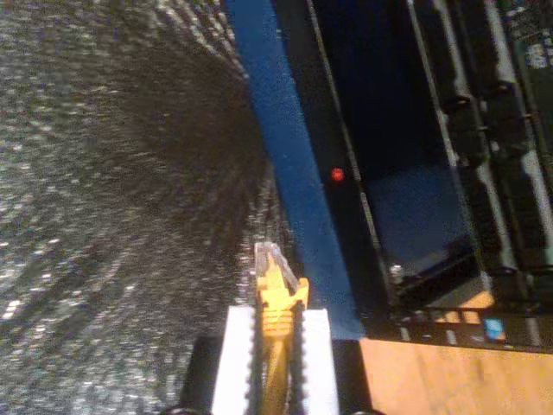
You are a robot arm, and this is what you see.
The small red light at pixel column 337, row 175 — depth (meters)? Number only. 0.434
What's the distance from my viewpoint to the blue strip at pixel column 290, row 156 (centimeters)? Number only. 40.6
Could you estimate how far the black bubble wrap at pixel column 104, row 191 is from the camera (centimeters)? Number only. 30.5
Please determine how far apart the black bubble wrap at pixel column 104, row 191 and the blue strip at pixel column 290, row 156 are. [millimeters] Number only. 152
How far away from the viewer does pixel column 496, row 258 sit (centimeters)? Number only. 33.3
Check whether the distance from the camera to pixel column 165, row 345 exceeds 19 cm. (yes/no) yes
